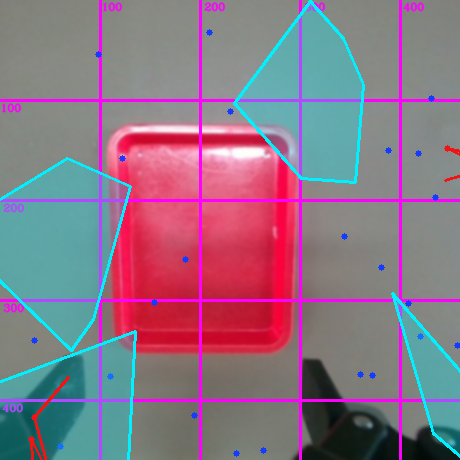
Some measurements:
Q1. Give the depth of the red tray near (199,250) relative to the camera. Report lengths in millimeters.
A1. 561

